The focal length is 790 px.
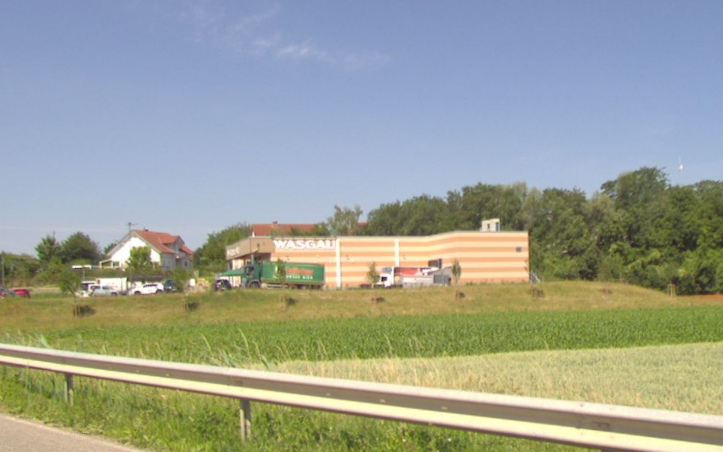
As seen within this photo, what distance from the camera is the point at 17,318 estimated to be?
74.4m

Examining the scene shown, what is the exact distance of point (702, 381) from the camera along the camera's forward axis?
17.3 metres

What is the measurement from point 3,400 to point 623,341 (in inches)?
1290

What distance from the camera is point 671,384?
16948 mm

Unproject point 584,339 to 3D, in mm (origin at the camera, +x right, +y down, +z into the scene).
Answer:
(12024, 5930, 41548)

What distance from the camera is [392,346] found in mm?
39346

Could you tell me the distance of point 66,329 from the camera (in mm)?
73461

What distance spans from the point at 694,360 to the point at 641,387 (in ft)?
26.4

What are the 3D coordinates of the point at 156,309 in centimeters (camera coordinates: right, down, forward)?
(-2032, 825, 7925)

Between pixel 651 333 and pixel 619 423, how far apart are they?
34.2 metres

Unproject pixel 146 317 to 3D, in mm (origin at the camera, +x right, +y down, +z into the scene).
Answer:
(-20856, 8828, 77612)

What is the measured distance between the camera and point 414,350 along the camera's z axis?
120 feet

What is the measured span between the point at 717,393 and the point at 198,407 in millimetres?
10721

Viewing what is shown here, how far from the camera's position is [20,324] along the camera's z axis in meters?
73.6

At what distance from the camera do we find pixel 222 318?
7890 cm

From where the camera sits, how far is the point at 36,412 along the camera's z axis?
1025cm
